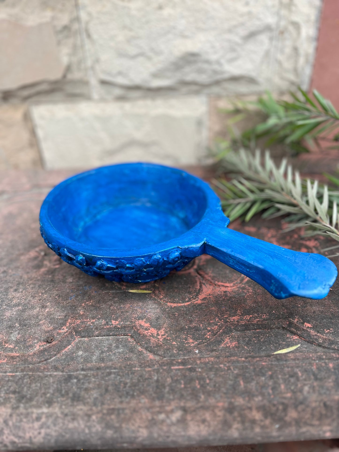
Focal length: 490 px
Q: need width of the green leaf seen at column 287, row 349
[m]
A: 0.003m
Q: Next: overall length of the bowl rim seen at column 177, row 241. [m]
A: 0.145m
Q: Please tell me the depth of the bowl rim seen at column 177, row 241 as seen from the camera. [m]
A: 0.373m
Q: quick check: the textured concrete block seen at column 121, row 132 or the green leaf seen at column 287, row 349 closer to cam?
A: the green leaf
